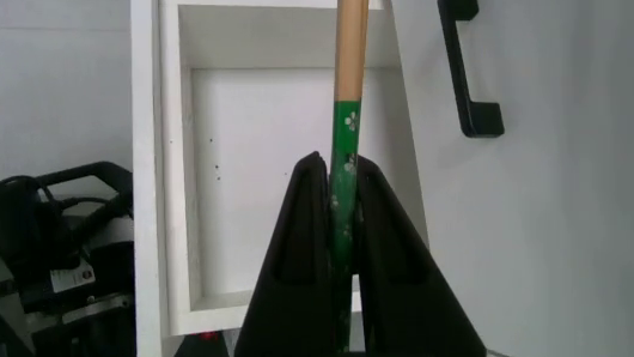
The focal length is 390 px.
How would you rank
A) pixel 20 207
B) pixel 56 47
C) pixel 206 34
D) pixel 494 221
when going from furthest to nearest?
pixel 56 47
pixel 20 207
pixel 206 34
pixel 494 221

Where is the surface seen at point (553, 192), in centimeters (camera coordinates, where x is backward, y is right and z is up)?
(-20.8, 12.5, -0.7)

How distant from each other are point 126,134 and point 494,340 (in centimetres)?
84.2

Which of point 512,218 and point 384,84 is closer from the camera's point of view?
point 512,218

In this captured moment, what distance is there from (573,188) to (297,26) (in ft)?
1.112

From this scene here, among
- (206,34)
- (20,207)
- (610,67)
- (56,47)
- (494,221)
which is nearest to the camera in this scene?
(610,67)

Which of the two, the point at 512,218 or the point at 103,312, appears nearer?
the point at 512,218

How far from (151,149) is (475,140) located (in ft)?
0.820

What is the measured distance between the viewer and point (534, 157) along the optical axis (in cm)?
21.9

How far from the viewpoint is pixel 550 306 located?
21.3 cm

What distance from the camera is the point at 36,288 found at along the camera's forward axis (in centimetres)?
56.6

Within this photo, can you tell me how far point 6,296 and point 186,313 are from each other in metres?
0.127

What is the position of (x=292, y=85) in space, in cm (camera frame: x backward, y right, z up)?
(-53.3, -3.5, 12.8)

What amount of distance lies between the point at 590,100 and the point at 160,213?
30.5cm

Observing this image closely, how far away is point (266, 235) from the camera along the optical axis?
0.490 meters

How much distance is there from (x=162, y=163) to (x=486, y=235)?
0.879 feet

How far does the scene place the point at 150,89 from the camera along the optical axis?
0.324m

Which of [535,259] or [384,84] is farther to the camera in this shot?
[384,84]

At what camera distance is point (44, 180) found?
1.971ft

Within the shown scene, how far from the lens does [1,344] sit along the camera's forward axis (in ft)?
0.762

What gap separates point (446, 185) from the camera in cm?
30.6

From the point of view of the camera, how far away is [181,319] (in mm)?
325

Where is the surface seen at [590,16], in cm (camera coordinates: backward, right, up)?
(-18.1, 12.7, 7.5)
